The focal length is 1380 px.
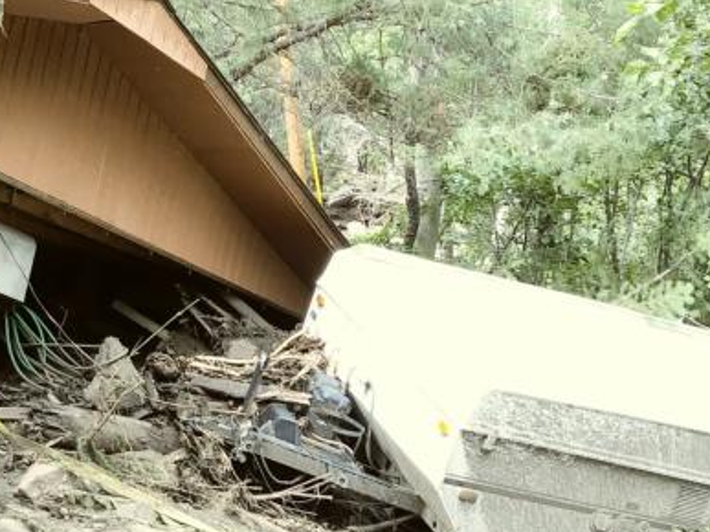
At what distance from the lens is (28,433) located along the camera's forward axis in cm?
906

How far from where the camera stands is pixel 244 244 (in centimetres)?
1252

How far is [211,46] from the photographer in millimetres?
15398

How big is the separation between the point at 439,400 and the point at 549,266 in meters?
7.76

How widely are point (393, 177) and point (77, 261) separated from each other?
979 cm

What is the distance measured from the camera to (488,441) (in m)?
7.85

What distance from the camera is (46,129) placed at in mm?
10027

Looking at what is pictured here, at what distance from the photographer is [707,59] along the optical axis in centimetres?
928

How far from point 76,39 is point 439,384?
4068 mm

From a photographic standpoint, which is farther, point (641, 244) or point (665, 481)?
point (641, 244)

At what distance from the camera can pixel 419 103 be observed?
14558 millimetres

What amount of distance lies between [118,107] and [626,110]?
5.18 metres

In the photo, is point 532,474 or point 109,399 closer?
point 532,474

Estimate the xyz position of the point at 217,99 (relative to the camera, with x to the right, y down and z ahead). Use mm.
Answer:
(-1049, -1268, 10437)

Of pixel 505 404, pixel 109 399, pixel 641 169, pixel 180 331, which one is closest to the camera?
pixel 505 404

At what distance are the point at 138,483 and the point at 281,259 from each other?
4666 mm

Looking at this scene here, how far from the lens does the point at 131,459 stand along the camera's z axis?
29.5 feet

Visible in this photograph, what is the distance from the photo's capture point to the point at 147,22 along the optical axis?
31.5 ft

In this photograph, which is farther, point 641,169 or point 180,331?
point 641,169

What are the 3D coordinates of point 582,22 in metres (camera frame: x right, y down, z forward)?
(2.18, -2.36, 13.67)

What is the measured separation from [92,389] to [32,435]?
30.4 inches

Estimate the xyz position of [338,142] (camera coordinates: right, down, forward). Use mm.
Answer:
(-253, -1812, 20206)

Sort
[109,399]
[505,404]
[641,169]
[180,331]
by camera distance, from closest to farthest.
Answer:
[505,404]
[109,399]
[180,331]
[641,169]
